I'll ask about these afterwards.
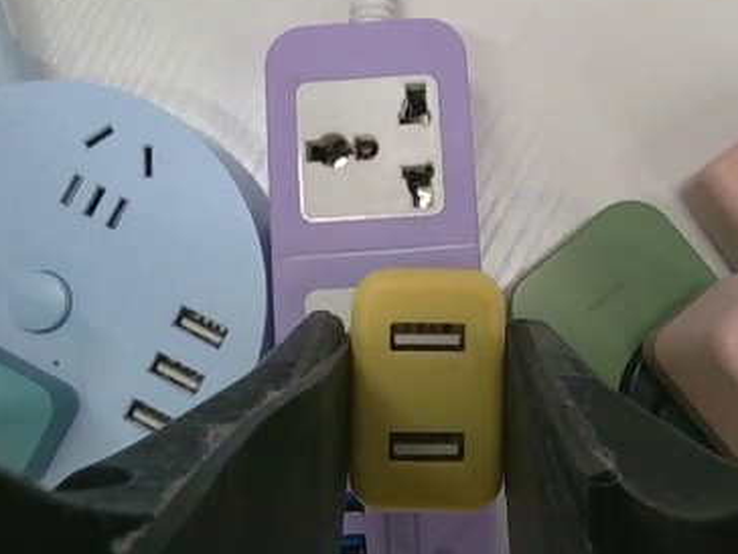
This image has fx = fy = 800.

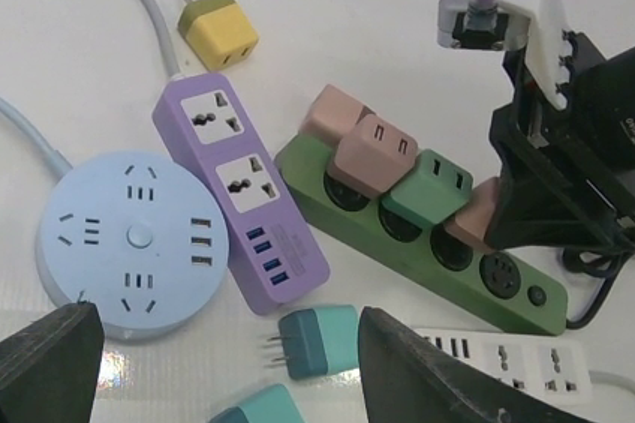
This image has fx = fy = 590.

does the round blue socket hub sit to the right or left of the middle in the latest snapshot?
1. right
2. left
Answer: 2
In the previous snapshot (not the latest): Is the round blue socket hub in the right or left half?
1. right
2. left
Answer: 2
